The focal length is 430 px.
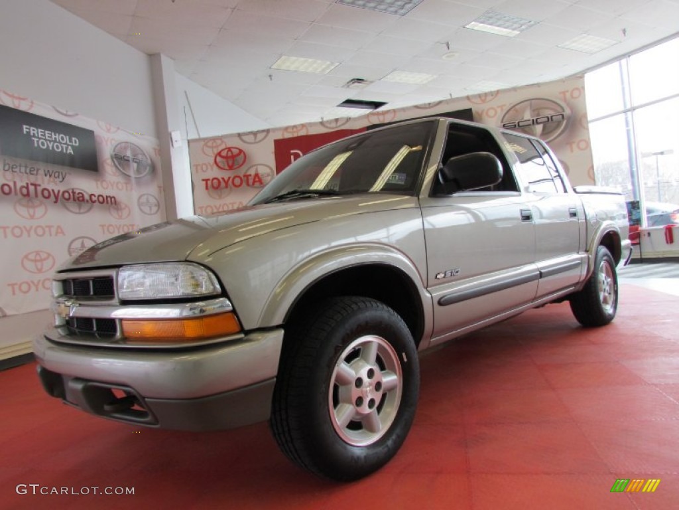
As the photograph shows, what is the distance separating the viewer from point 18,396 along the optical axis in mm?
3264

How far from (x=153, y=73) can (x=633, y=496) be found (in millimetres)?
8298

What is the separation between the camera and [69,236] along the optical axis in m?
5.04

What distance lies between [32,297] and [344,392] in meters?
4.41

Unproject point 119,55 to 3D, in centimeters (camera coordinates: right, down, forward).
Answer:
(-343, -311, 671)

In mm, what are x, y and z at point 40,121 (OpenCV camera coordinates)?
(-3371, -1508, 4859)

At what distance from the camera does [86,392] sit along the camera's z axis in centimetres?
144

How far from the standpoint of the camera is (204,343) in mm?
1294

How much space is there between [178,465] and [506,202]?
217cm

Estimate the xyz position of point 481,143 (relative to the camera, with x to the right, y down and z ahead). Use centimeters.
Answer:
(90, -71, 274)

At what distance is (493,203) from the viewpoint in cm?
237

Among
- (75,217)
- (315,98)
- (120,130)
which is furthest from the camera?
(315,98)

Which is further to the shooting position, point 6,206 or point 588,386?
point 6,206

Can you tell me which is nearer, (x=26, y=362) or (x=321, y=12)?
(x=26, y=362)

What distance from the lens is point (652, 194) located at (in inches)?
400

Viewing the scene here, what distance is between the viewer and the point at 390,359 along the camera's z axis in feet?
5.81

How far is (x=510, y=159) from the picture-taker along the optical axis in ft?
9.05

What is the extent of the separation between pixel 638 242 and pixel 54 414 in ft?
36.4

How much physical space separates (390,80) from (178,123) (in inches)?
203

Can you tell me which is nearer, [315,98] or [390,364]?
[390,364]

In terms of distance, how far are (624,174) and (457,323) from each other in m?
10.7

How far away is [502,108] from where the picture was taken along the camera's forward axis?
6.19 m

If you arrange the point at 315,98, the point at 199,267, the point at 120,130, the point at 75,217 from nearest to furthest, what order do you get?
the point at 199,267, the point at 75,217, the point at 120,130, the point at 315,98
